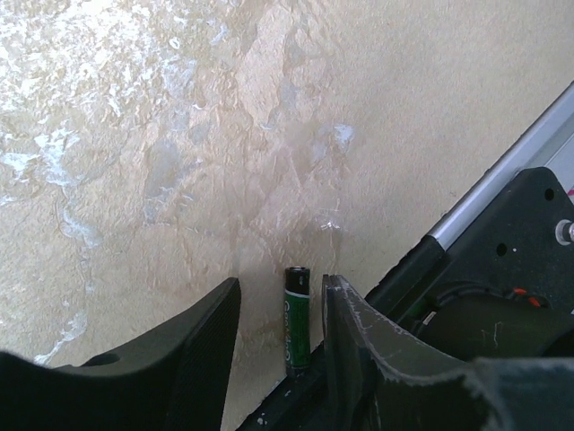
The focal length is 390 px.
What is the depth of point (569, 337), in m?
0.113
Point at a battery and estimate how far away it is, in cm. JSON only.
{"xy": [295, 273], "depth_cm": 15.4}
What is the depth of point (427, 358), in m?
0.076
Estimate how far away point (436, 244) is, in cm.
17.7
